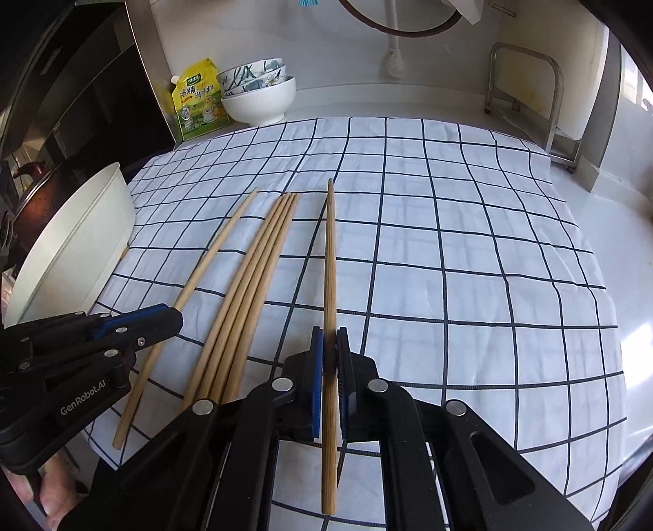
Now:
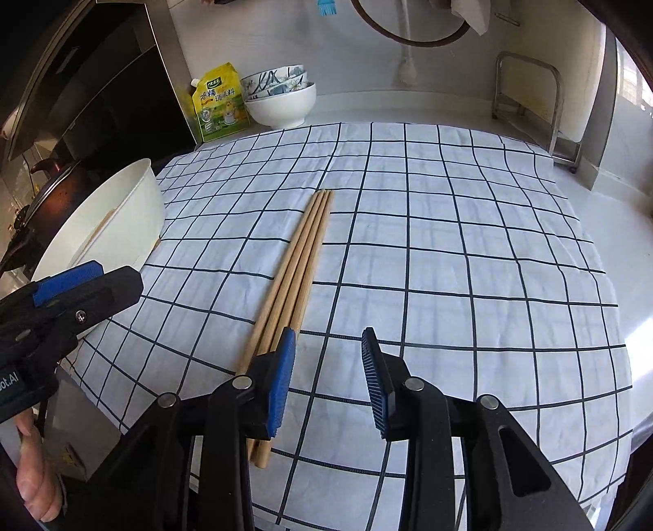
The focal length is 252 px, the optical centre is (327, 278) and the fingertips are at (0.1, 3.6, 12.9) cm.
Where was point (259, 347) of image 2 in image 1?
[206, 372]
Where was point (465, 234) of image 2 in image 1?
[445, 245]
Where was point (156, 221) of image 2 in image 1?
[123, 228]
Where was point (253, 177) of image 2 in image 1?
[221, 180]
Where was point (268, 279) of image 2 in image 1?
[220, 296]
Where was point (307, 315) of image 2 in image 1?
[256, 340]
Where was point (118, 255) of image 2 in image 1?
[88, 262]
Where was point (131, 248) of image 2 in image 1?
[100, 256]
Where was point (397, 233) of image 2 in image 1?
[365, 244]
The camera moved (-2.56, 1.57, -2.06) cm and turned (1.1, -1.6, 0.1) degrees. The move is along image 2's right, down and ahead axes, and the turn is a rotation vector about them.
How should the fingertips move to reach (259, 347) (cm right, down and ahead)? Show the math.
Match in image 1: (206, 372)
Lens distortion: too large to triangulate
Depth by eye ≈ 15.1 cm
Right of the camera ≈ -4.3 cm
Down from the camera ≈ 4.4 cm
From the fingertips = (right, down, depth) − fingertips = (-4.3, 4.4, 15.1) − (0.1, 3.6, 12.9) = (-4.4, 0.8, 2.2) cm
Is that point where the fingertips would close? no
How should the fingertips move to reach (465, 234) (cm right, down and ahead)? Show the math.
Match in image 1: (445, 245)
Lens distortion: too large to triangulate
Depth by eye ≈ 18.5 cm
Right of the camera ≈ 11.5 cm
Down from the camera ≈ -3.7 cm
From the fingertips = (right, down, depth) − fingertips = (11.5, -3.7, 18.5) − (0.1, 3.6, 12.9) = (11.4, -7.3, 5.6) cm
Is that point where the fingertips would close? no
